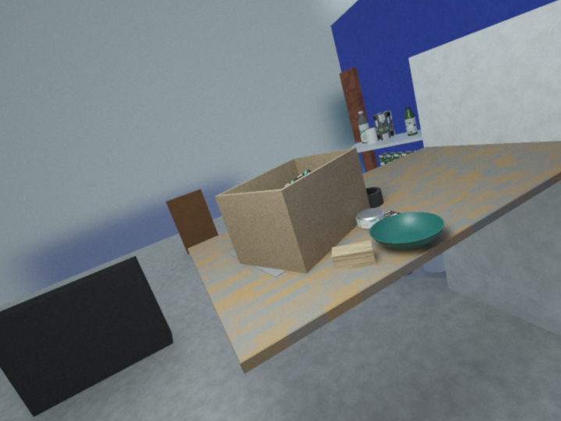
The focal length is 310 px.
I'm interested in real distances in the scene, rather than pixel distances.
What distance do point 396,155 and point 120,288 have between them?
204.1 cm

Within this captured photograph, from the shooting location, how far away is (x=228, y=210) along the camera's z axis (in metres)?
0.863

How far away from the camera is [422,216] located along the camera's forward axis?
79.3 cm

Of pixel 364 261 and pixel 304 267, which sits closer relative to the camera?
pixel 364 261

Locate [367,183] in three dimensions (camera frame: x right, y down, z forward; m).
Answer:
(0.384, -0.120, 1.337)

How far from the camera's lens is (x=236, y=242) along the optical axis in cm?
90.1

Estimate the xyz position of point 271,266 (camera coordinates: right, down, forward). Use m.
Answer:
(-0.023, 0.152, 0.838)

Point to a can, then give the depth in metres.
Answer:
[369,217], 0.874 metres

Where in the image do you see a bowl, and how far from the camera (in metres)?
(407, 230), 0.804 metres

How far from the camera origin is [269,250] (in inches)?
32.09

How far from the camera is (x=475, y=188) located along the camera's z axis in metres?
0.940

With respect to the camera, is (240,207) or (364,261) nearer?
(364,261)

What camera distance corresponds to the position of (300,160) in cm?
110.1

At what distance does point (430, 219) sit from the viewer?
30.32 inches

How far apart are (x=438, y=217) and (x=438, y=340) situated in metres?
1.153

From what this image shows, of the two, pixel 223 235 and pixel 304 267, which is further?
pixel 223 235

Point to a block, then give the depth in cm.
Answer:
(353,256), 70.9 cm

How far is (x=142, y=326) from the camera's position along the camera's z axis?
217.5 centimetres

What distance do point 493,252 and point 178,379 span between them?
75.94 inches

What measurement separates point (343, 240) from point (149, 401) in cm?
168.0
